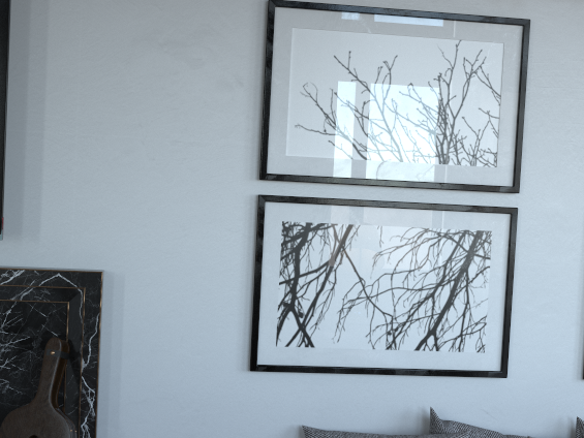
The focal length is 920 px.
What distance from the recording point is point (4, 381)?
258cm

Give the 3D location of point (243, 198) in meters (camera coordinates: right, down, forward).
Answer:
(-0.14, -0.06, 2.69)

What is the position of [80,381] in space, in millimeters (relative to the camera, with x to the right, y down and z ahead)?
(-597, 459, 2566)

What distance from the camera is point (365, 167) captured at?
2.72 m

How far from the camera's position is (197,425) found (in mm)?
2695

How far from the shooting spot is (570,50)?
9.22 feet

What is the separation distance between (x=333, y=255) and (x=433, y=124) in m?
0.49

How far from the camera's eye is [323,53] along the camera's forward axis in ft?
8.82

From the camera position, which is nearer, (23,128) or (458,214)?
(23,128)

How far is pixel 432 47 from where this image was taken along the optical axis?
2.73 meters

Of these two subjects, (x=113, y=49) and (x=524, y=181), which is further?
(x=524, y=181)

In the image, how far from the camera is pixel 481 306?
278cm

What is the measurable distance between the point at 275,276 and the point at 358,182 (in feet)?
1.21

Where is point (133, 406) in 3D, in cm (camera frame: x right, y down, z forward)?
(-46, 55, 267)

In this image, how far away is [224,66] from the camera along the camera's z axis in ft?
8.76

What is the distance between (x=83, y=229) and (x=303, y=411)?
2.77 feet

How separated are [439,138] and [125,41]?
96 cm

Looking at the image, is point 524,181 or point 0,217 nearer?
point 0,217

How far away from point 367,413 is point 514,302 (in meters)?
0.57

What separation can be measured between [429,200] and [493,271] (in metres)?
0.29

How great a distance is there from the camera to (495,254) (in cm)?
278
